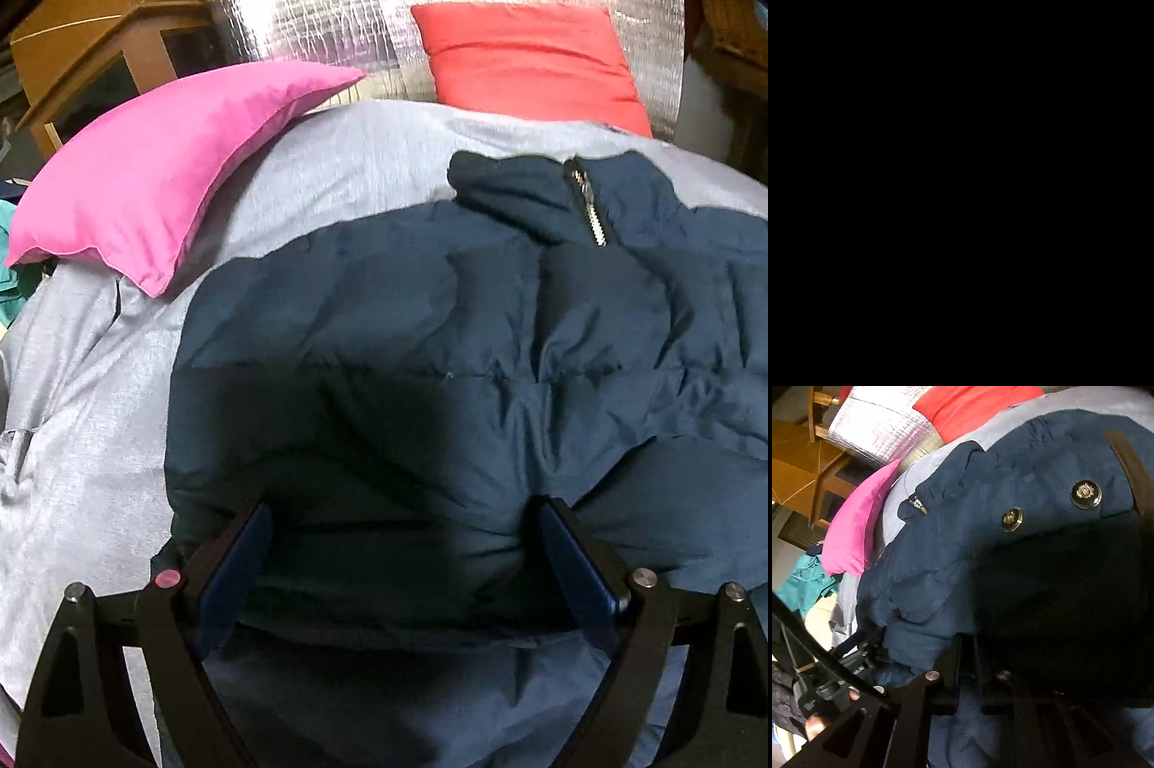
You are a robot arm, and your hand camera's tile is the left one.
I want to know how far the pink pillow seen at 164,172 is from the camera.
It's 23.5cm away.
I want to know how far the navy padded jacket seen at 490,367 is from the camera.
It's 12.3cm away.
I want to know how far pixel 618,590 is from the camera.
It's 5.9cm away.
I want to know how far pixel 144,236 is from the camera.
It's 23.8cm away.
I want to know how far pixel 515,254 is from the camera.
It's 16.4cm away.
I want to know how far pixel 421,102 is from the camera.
It's 39.2cm away.
